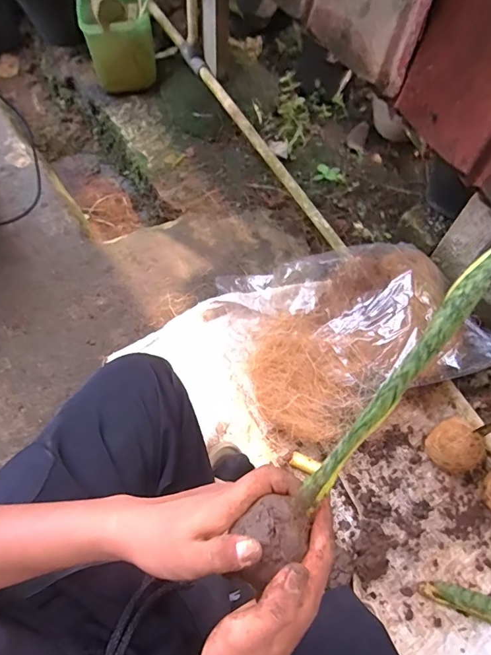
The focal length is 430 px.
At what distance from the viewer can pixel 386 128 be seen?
1.16 metres

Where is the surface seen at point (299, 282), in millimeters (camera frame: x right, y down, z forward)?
(106, -78, 895)

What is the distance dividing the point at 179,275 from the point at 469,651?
2.737 ft

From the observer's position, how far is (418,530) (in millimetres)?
670

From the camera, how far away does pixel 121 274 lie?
3.012 ft

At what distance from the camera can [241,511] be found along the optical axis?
0.921 ft

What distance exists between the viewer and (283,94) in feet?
3.72

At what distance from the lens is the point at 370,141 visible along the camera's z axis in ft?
3.77

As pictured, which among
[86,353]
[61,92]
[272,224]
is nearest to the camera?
[86,353]

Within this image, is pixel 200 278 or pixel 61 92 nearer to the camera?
pixel 200 278

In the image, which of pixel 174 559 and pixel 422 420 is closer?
pixel 174 559

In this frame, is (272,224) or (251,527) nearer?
(251,527)

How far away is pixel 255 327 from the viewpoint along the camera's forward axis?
0.81m

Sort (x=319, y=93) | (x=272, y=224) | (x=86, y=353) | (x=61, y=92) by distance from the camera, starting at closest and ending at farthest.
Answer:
(x=86, y=353), (x=272, y=224), (x=319, y=93), (x=61, y=92)

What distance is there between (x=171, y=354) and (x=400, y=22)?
0.62 m

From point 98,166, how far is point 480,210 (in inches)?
40.10

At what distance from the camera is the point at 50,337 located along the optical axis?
0.83 meters

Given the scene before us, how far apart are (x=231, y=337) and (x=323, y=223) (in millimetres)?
316

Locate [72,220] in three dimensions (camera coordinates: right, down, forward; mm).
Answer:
(-378, -217, 984)

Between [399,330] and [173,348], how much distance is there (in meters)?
0.41

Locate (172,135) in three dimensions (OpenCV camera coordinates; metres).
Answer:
(-0.178, -0.441, 1.135)

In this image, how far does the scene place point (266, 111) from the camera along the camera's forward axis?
114.8 centimetres

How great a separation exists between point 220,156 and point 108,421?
79.2cm
